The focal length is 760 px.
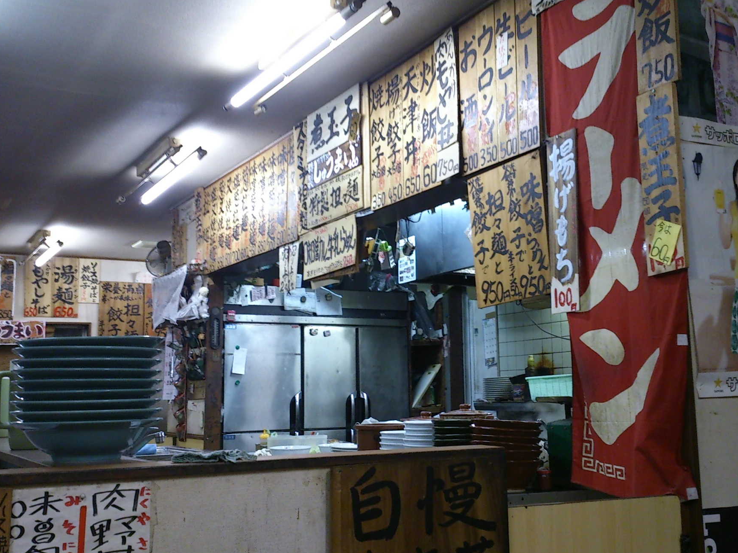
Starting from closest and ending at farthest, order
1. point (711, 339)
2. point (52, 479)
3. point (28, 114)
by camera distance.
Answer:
point (52, 479) < point (711, 339) < point (28, 114)

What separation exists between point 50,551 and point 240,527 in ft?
1.34

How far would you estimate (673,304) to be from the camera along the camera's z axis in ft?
9.28

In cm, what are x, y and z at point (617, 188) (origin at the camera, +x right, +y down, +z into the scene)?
(102, -36, 310)

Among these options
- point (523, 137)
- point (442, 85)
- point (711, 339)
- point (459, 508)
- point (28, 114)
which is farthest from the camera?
point (28, 114)

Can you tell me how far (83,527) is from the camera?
1693 mm

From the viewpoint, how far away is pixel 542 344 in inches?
243

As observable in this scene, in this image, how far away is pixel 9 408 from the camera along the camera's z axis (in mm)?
2374

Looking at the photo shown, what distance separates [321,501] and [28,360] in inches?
30.3

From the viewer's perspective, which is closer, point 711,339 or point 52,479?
point 52,479

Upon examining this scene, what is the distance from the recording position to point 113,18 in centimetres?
422

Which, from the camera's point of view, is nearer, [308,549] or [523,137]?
[308,549]

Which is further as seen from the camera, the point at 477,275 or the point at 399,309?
the point at 399,309

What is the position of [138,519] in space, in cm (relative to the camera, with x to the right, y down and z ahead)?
(-51, 54, 173)

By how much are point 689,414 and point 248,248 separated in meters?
4.53

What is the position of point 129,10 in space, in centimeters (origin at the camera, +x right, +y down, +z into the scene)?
(-130, -145, 414)

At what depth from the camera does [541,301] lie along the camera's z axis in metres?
3.67

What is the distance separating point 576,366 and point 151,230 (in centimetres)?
723

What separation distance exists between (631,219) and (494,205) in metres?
0.89

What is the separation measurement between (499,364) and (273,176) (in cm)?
258

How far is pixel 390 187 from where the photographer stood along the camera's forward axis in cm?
466

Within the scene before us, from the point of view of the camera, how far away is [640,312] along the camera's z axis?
2959 millimetres

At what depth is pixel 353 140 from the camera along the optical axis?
5.10 metres
